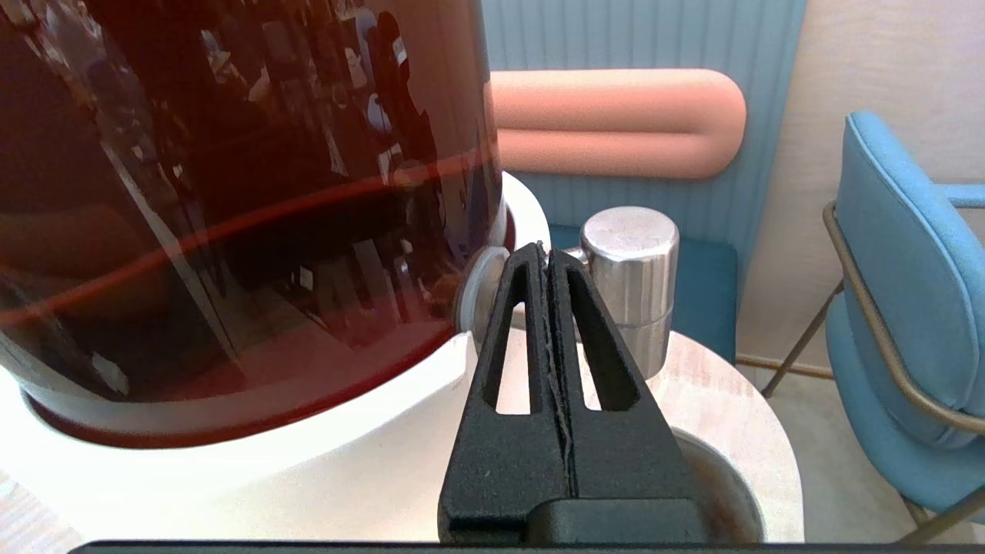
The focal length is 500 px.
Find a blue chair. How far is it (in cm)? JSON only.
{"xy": [908, 307], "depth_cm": 60.4}
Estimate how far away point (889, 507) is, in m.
1.058
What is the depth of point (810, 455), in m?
1.169
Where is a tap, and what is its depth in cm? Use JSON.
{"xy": [631, 284], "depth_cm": 11.9}
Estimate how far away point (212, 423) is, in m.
0.120
